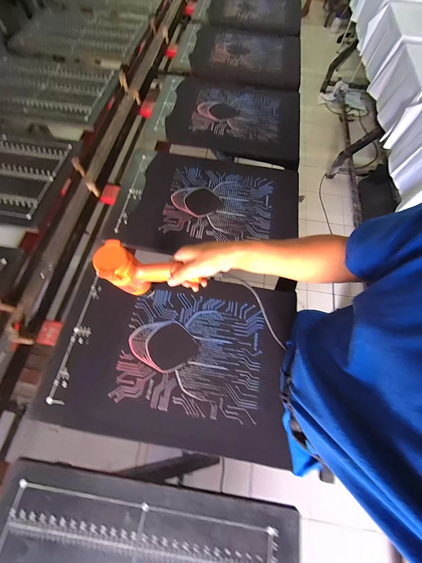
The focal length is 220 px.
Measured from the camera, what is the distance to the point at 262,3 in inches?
56.24

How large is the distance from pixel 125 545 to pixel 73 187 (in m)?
0.93

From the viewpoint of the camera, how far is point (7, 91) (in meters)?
0.93

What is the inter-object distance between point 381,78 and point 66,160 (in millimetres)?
1701

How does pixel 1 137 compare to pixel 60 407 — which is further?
pixel 1 137

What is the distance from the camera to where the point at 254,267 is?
396mm

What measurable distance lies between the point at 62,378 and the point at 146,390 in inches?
8.02

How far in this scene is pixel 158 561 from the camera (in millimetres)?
404

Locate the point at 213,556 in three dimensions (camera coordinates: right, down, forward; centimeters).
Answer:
(0.4, 52.5, 41.0)

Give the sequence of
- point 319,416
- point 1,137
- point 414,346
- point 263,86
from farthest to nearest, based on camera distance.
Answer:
point 263,86
point 1,137
point 319,416
point 414,346

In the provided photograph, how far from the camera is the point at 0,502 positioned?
16.66 inches

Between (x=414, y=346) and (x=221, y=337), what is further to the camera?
(x=221, y=337)

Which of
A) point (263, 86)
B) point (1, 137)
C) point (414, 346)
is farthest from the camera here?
point (263, 86)

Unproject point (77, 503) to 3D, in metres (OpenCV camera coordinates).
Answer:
(-0.268, 0.446, 0.433)

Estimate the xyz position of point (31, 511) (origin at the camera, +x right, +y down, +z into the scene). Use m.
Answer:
(-0.355, 0.455, 0.425)

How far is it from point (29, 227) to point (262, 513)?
0.94 metres

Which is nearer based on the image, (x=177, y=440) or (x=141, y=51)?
(x=177, y=440)

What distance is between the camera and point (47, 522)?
1.382ft

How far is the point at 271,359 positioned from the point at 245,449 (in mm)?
202

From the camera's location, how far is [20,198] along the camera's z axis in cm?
70.5

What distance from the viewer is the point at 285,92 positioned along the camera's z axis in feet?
3.39

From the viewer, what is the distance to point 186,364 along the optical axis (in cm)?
53.0

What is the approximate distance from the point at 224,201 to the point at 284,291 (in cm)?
36.1
